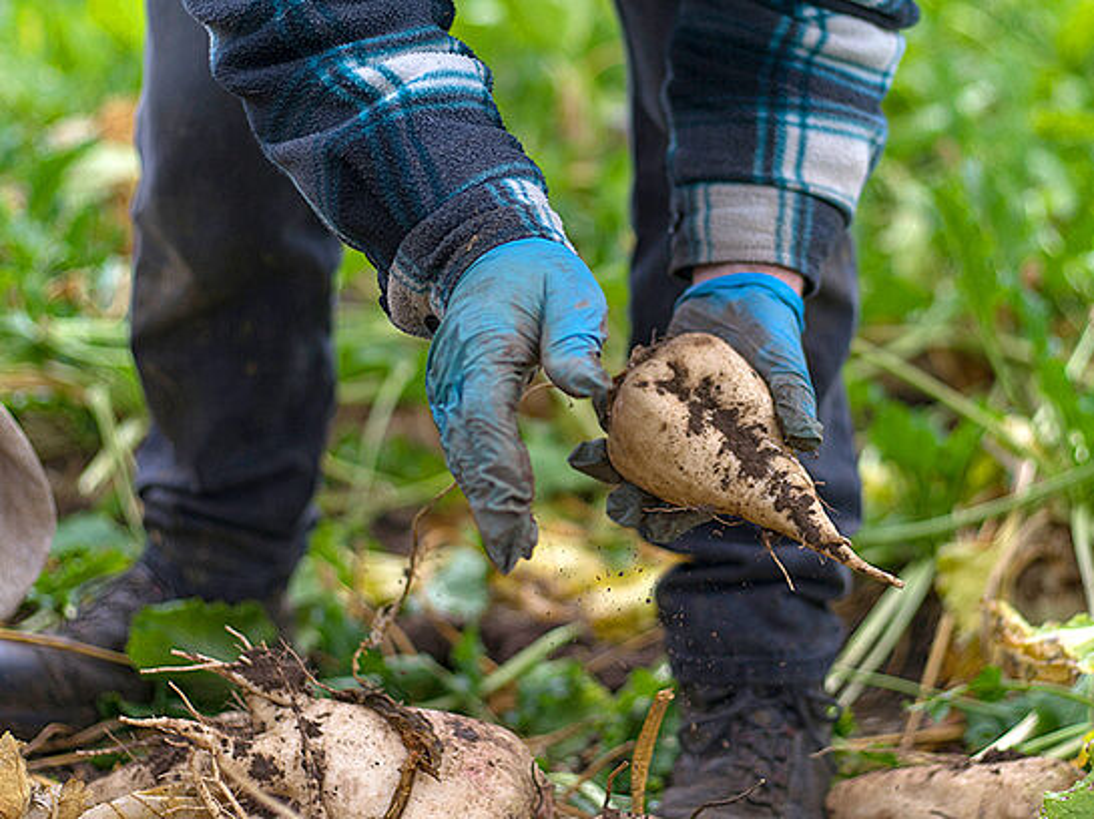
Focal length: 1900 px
Query: Tell me the distance between the camera and the dirt-covered beet located at 717,444. I need it in inches. Just the number.
Result: 44.7
Query: Less than 30 in from the camera: is that where the blue rubber glove located at 502,364 is?
Result: no
Query: Measured from the camera, is point 777,191 farther than the jacket cuff located at 462,245?
Result: yes
Query: Compute the depth of the beet root tail located at 858,563 in camera coordinates. I need it in inches. Just the number.
Result: 43.1
